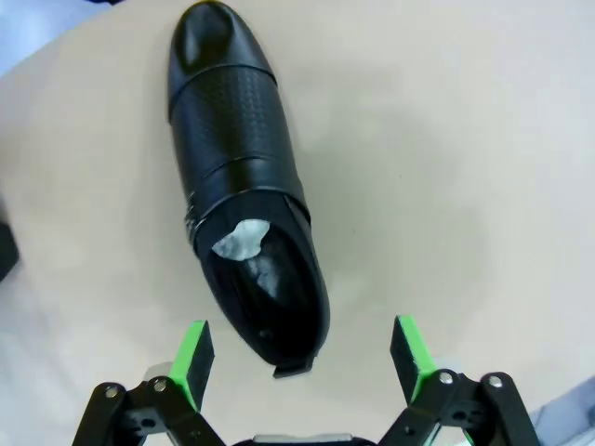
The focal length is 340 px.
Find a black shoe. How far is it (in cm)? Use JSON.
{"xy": [248, 217], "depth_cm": 17.8}
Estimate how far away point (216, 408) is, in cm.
33.0
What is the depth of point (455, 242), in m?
0.286
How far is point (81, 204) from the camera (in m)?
0.270
